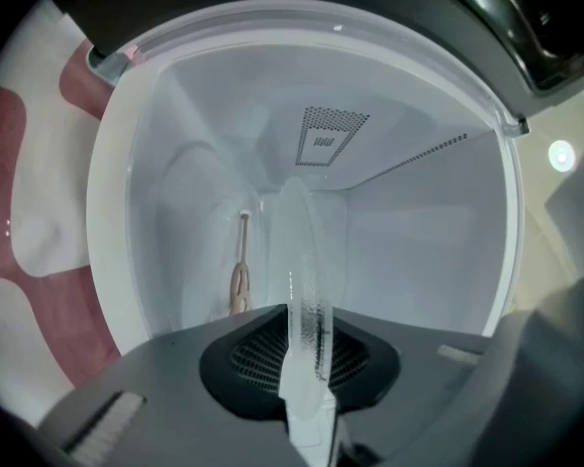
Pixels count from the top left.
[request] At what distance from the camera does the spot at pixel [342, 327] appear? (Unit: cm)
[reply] 7.4 centimeters
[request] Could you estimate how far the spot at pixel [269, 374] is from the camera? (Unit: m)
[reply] 0.077 meters
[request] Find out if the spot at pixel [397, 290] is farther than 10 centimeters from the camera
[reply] Yes
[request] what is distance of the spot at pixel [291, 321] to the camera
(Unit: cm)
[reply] 9.7 centimeters
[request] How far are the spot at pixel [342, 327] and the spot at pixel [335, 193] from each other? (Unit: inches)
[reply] 10.3 inches
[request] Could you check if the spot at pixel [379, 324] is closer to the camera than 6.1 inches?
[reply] Yes
